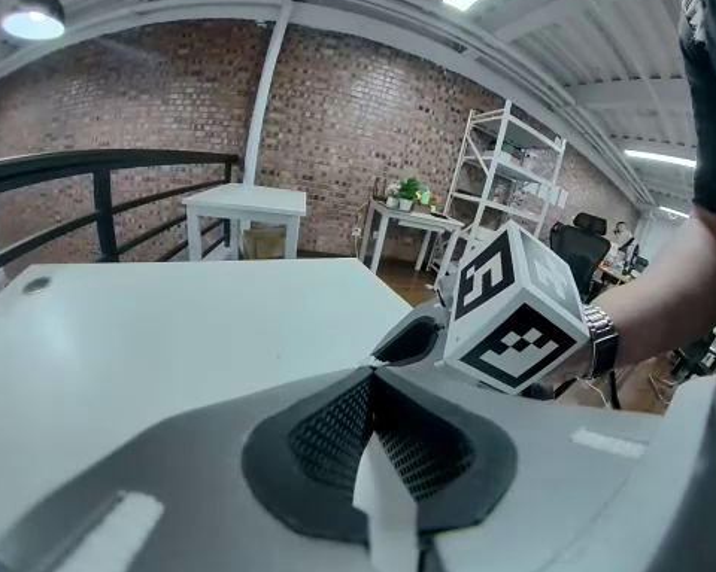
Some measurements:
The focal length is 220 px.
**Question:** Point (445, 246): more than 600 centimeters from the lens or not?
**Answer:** no

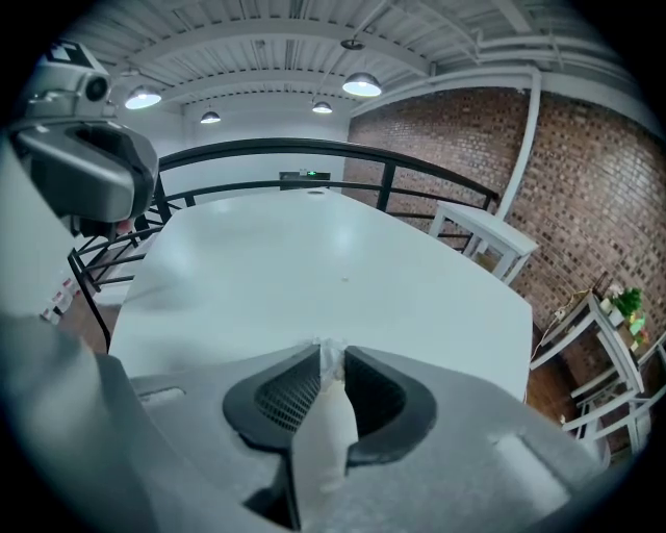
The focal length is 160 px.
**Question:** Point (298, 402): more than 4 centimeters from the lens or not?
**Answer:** yes

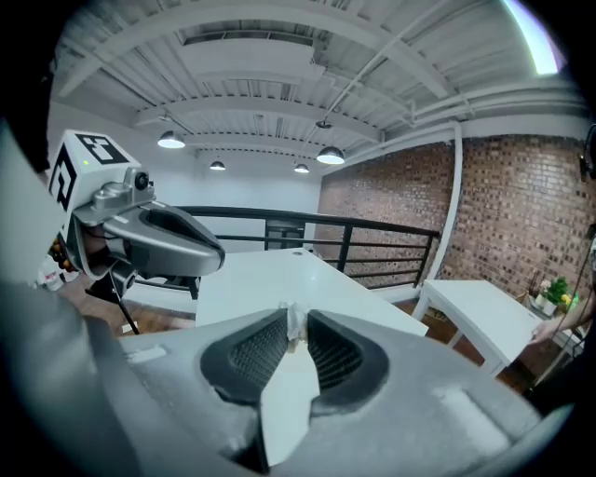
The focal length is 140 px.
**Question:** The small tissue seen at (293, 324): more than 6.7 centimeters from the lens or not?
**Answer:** yes

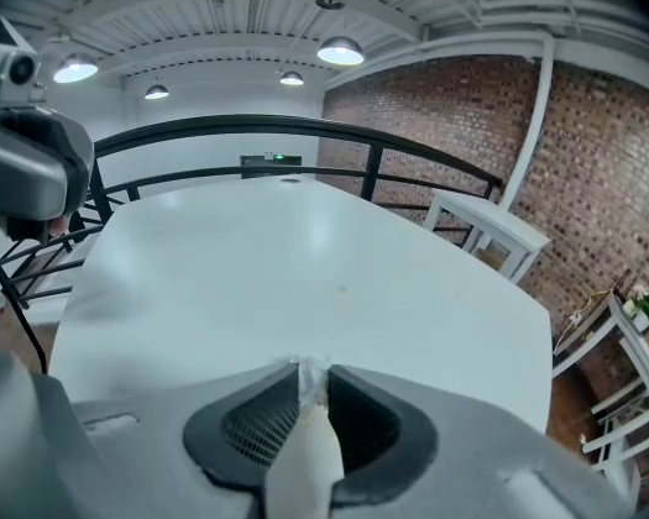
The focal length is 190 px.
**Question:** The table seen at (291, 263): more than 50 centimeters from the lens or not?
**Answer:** no

